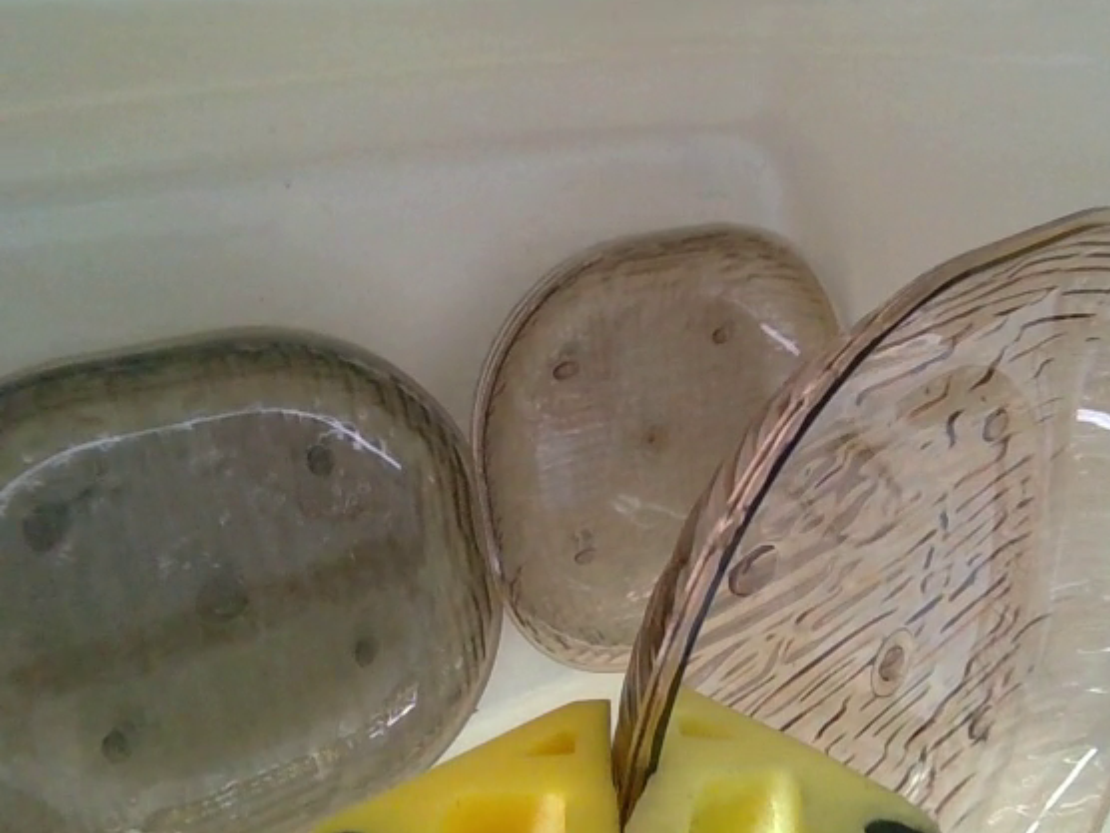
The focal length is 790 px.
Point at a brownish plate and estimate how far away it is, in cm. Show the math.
Position in the image: (635, 362)
Edge pixels: (505, 588), (735, 228)
Size in the image = sqrt((735 - 505)^2 + (588 - 228)^2) = 427 px
True size: about 15.2 cm
Depth = focal length * true size / size in the image = 790 * 15.2 / 427 = 28.1 cm
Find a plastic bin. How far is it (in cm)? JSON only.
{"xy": [362, 162], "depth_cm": 21.8}
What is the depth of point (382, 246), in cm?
22.7
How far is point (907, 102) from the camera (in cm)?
31.4
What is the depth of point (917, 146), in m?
0.324
